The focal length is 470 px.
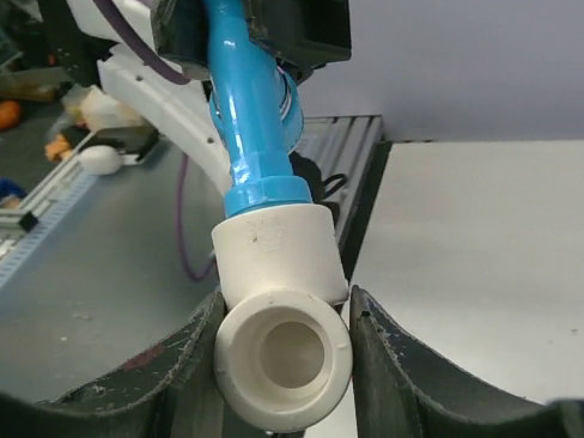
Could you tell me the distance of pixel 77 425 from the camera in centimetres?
4.3

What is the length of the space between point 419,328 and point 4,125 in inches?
125.79

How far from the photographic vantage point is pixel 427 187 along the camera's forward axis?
1.968 feet

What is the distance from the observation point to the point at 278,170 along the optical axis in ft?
0.456

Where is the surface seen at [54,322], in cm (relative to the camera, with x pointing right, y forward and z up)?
(-29.9, 59.2, -13.1)

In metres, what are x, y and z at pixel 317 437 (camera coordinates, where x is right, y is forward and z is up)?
(0.023, 0.403, -0.192)

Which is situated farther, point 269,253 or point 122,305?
point 122,305

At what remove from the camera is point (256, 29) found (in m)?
0.134

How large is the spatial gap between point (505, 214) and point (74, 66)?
0.493m

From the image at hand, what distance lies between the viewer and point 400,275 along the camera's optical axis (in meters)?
0.508

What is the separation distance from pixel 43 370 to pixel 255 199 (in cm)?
52.3

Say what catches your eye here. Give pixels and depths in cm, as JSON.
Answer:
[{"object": "white elbow fitting", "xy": [280, 306], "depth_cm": 11.8}]

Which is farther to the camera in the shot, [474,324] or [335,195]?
[335,195]

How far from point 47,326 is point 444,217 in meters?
0.510

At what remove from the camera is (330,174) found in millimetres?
667

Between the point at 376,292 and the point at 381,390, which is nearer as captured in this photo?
the point at 381,390

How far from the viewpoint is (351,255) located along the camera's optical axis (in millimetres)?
550

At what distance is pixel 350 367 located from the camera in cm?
11.7
